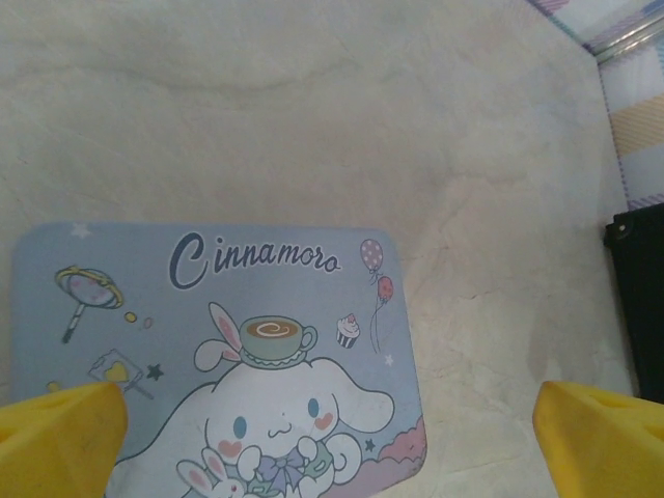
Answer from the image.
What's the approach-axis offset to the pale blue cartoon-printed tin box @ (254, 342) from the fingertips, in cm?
6.8 cm.
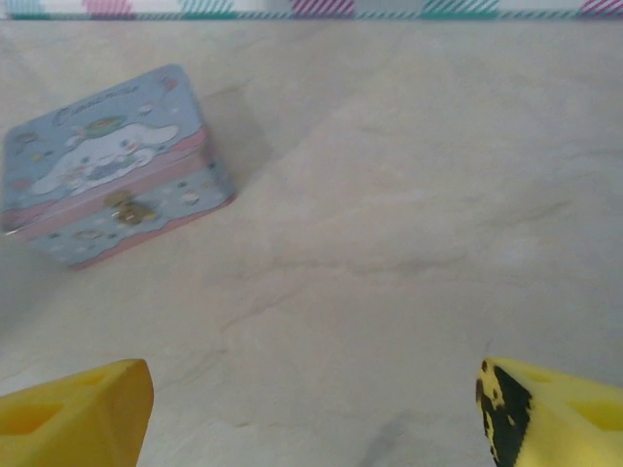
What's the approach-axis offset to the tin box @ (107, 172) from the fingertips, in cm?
22.5 cm.
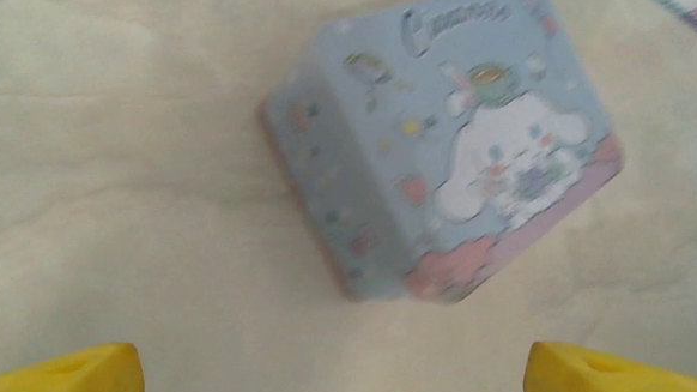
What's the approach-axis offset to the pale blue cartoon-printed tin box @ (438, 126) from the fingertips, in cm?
13.4 cm.
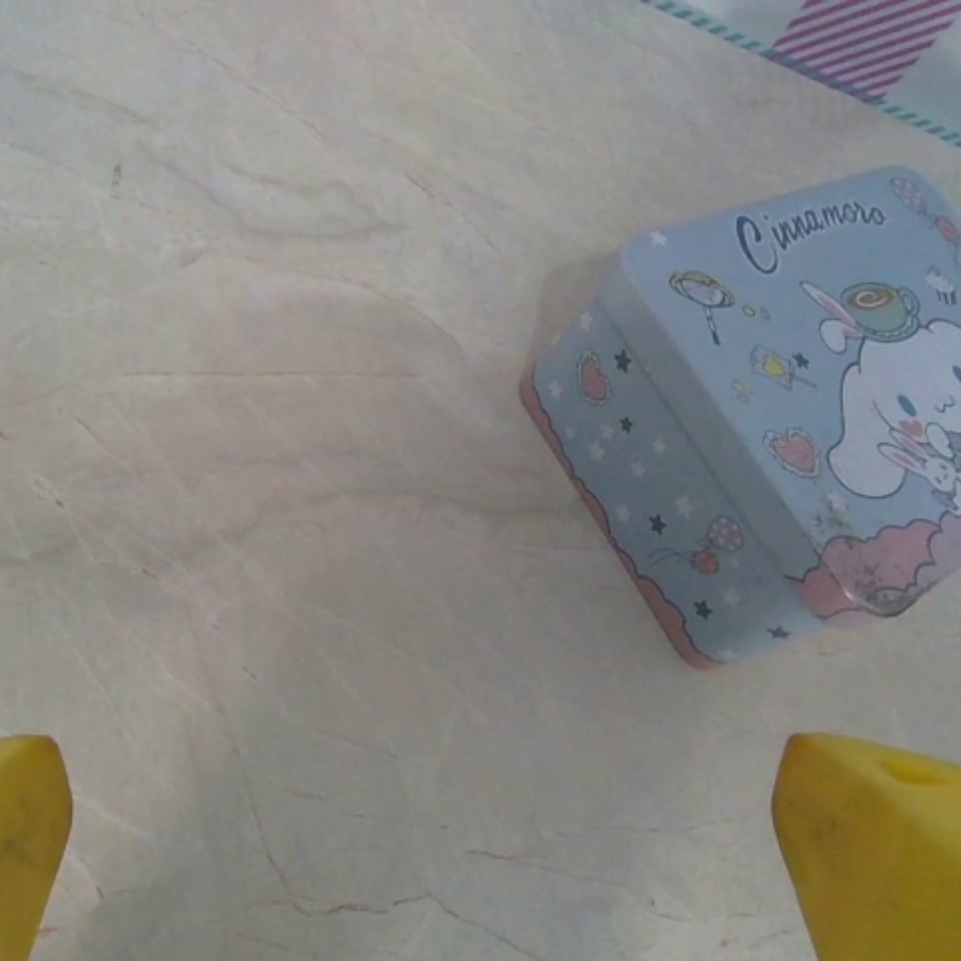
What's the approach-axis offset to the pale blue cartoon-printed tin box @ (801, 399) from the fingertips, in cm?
14.6 cm.
